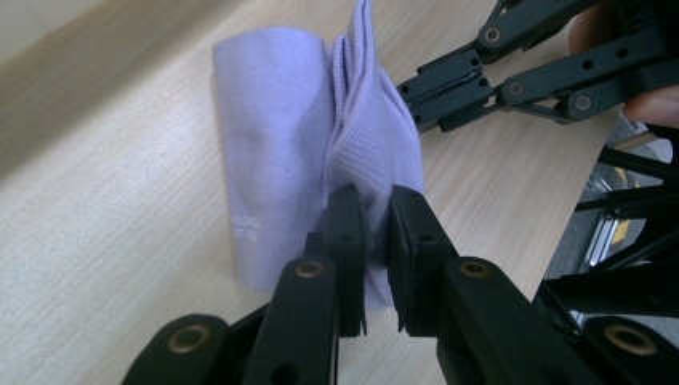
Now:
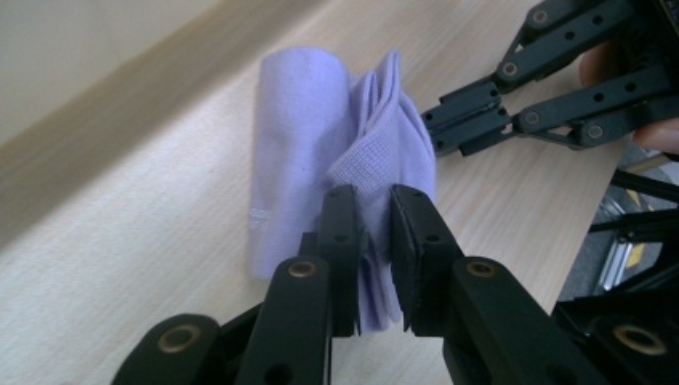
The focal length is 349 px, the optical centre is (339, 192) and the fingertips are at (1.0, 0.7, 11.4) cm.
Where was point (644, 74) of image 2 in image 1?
[638, 38]
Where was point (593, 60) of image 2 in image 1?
[584, 23]
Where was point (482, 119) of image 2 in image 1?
[462, 91]
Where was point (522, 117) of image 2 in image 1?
[505, 88]
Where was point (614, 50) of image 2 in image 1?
[604, 13]
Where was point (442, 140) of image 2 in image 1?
[420, 114]
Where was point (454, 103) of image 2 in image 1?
[431, 73]
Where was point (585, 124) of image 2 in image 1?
[572, 95]
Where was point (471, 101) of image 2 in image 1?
[450, 71]
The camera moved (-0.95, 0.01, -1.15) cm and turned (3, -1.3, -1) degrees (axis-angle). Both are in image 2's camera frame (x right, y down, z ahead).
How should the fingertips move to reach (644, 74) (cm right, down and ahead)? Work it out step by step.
Match in image 1: (638, 38)
Lens distortion: small
Without the rotation = (638, 38) rotated by (-3, 1.3, 1) degrees = (648, 62)
Disparity in y = 62 − 74 = -12 px
Pixels from centre = 62 − 192 = -130 px
Depth = (focal length × move down − pixels from centre × move ahead) ÷ disparity = (349 × 0.01 − (-130) × (-1.15)) ÷ (-12) = (3.49 − 149.5) ÷ (-12) = -146.01 ÷ (-12) = 12.2 cm
Right of the camera ≈ 10.8 cm
Down from the camera ≈ -4.2 cm
From the fingertips = (right, down, depth) − fingertips = (10.8, -4.2, 12.2) − (1.0, 0.7, 11.4) = (9.8, -4.9, 0.8) cm
If I closed now, would that point be between the fingertips? no
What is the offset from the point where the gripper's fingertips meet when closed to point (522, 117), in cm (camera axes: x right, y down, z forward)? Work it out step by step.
Match in image 1: (505, 88)
Lens distortion: small
Without the rotation = (505, 88) rotated by (-3, 1.3, 1) degrees = (514, 110)
Disparity in x = 514 − 522 = -8 px, too small to triangulate
Estimated depth ≈ 13.7 cm
Right of the camera = (x − centre x) × depth ÷ focal length = (522 − 339) × 13.7 ÷ 349 = 7.2 cm
Down from the camera = (y − centre y) × depth ÷ focal length = (117 − 192) × 13.7 ÷ 349 = -2.9 cm
From the fingertips = (right, down, depth) − fingertips = (7.2, -2.9, 13.7) − (1.0, 0.7, 11.4) = (6.2, -3.6, 2.3) cm
If I closed now, would that point be between the fingertips? no
